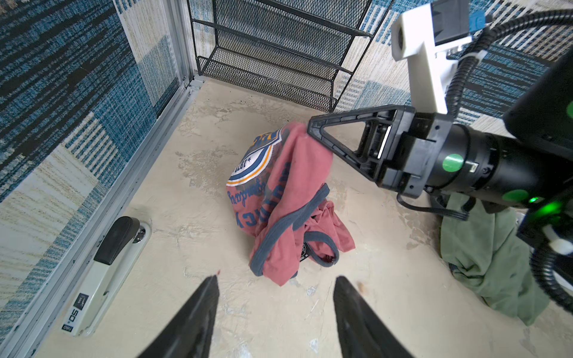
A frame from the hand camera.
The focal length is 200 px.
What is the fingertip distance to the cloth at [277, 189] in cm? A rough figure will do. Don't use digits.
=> fourteen centimetres
